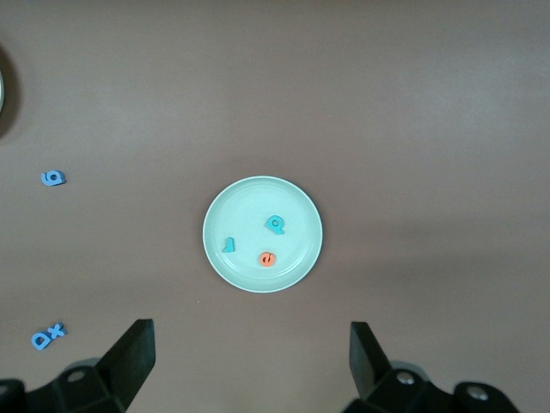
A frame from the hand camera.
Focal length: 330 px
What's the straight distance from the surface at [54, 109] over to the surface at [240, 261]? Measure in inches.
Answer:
15.7 in
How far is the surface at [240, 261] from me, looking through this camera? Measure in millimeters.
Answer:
577 mm
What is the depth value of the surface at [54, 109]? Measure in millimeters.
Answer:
547 mm
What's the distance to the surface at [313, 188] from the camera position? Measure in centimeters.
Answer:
56.5 cm
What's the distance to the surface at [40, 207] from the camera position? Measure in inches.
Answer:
22.5 in
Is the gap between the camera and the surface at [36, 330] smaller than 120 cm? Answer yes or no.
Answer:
yes
